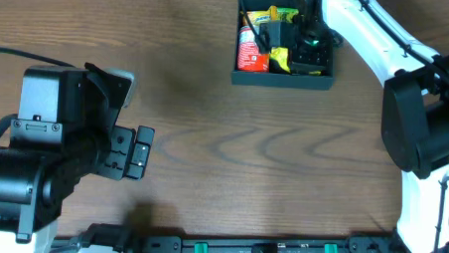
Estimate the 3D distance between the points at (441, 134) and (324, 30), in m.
0.265
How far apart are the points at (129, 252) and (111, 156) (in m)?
0.218
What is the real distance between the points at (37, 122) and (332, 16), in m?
0.389
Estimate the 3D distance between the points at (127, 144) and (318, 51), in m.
0.369
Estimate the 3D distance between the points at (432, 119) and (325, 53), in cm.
30.0
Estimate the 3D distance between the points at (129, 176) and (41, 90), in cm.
19.1
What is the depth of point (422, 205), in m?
0.591
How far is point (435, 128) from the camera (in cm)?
51.9
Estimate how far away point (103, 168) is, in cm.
55.7
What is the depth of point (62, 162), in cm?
41.2
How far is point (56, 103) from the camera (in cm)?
43.0
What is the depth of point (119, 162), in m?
0.554
